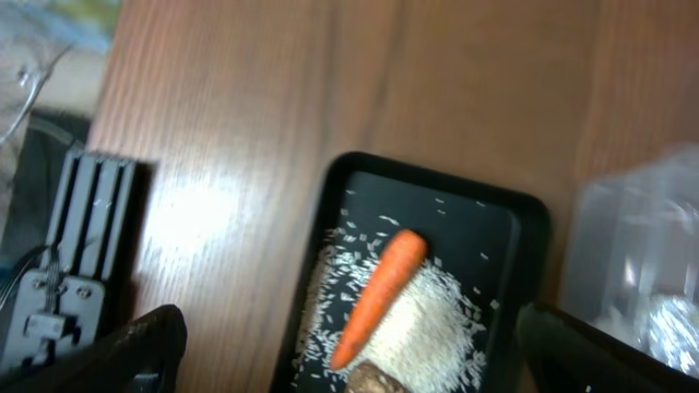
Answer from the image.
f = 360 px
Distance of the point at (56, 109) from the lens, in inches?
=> 43.5
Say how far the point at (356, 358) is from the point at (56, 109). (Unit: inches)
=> 51.2
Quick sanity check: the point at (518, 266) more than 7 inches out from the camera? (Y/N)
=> Y
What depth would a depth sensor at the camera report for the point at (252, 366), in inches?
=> 12.4
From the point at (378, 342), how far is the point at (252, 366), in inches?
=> 4.5
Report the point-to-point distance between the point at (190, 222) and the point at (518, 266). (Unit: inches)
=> 11.5
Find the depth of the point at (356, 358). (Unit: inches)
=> 12.0
